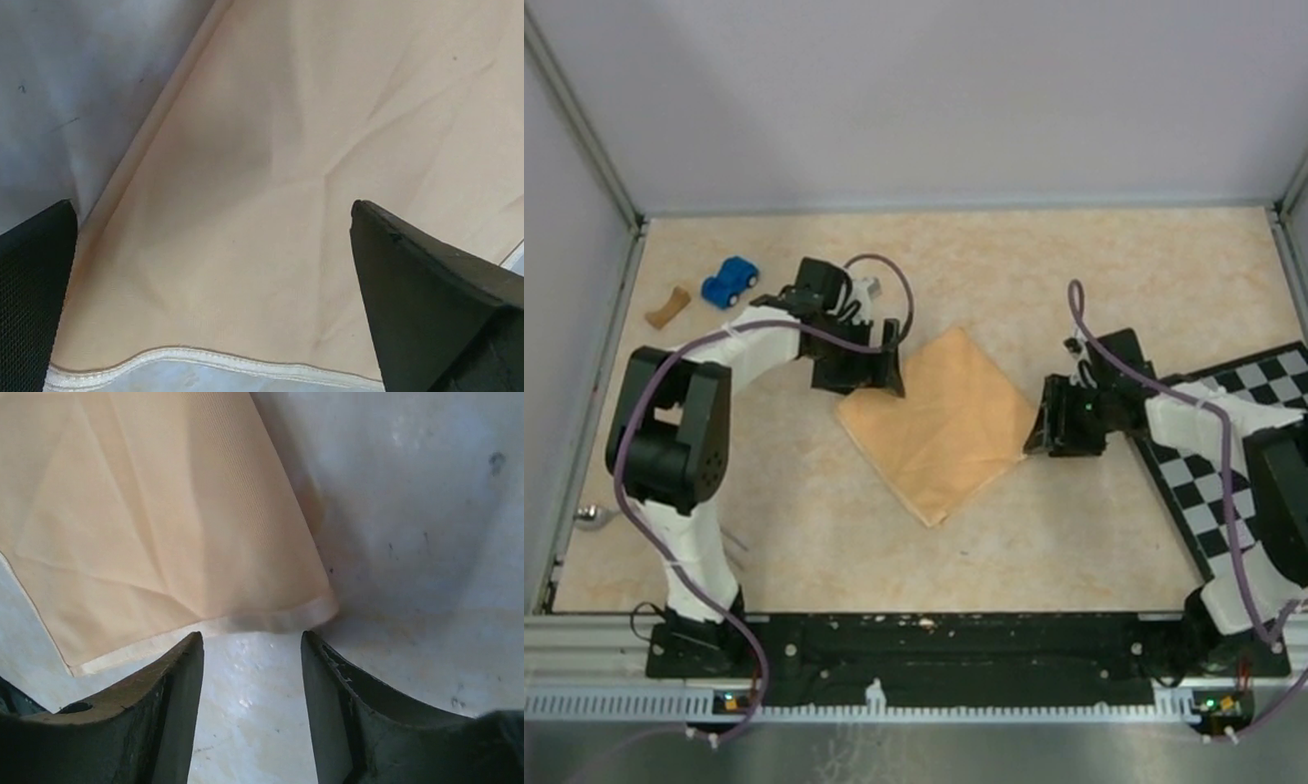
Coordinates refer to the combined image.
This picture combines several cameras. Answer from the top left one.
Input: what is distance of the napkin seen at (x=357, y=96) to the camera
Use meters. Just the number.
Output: 0.180
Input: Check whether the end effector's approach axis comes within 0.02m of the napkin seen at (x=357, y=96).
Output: no
